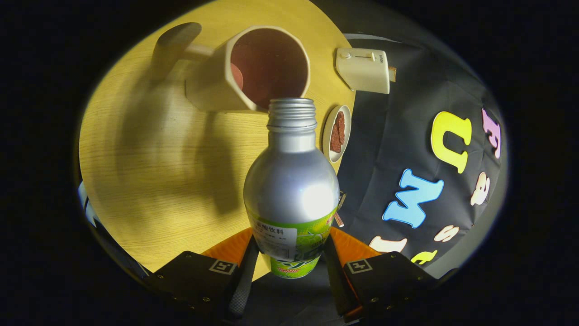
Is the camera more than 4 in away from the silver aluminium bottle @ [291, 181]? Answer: Nope.
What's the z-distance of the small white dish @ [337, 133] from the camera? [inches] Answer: 18.4 in.
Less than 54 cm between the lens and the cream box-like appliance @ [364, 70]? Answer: Yep.
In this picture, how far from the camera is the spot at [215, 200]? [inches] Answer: 8.8 in.
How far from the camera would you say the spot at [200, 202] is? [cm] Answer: 20.1 cm.
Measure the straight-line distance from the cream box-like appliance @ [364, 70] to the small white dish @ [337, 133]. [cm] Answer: 26.1 cm.
